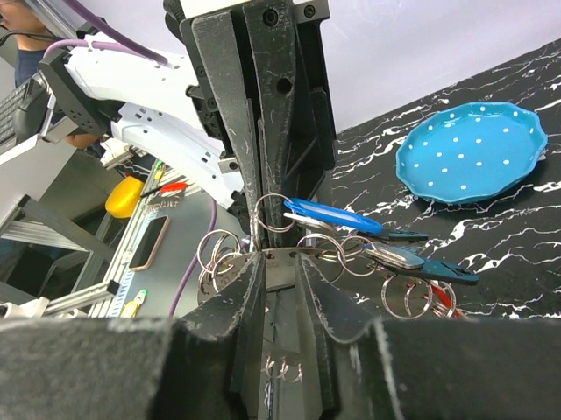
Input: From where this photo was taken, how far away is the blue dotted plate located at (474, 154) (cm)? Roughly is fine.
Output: 50
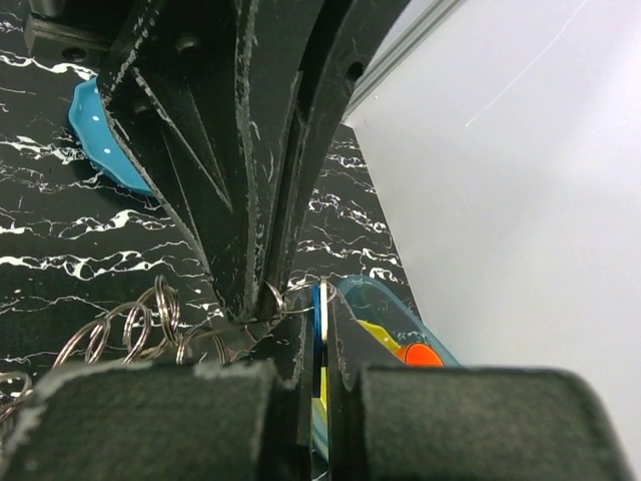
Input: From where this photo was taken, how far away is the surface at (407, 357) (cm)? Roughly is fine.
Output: 51
